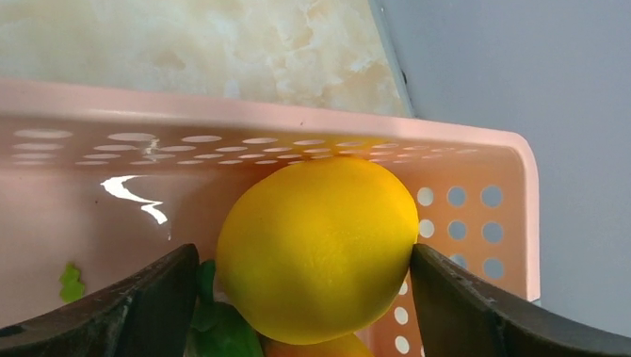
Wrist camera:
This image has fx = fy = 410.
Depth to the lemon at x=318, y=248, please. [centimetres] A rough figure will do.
approximately 12 cm
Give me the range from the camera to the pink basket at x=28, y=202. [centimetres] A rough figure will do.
approximately 13 cm
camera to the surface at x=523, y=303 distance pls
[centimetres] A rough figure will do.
approximately 9 cm
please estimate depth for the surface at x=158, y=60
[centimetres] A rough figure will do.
approximately 16 cm
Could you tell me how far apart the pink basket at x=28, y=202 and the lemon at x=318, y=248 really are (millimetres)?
approximately 94 mm
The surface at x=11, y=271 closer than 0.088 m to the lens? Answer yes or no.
no
